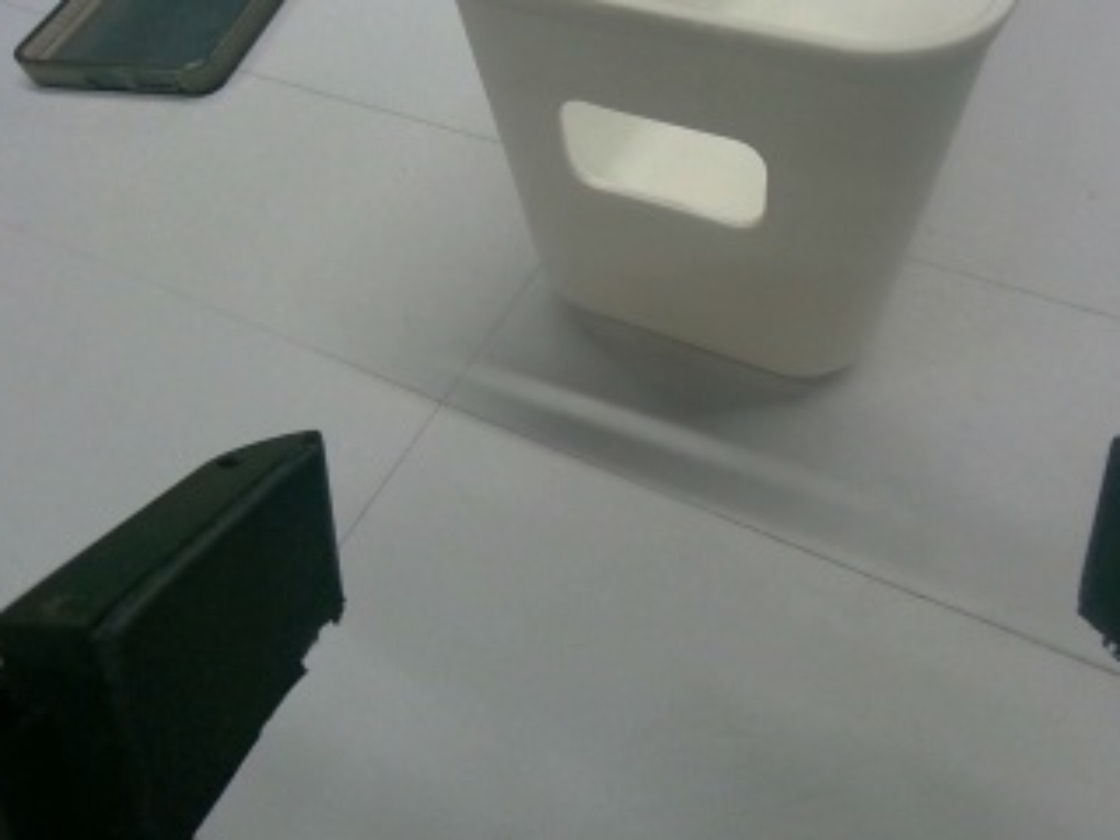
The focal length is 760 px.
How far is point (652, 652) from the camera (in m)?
0.159
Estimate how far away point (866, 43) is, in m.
0.106
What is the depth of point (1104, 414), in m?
0.182
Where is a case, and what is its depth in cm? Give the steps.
Pixel: (141, 40)
Endpoints: (15, 49), (246, 49)
Apparent size = 246 - 15 = 231 px
Actual size ~ 8.5 cm
Depth = focal length * actual size / apparent size = 760 * 8.5 / 231 = 28.0 cm
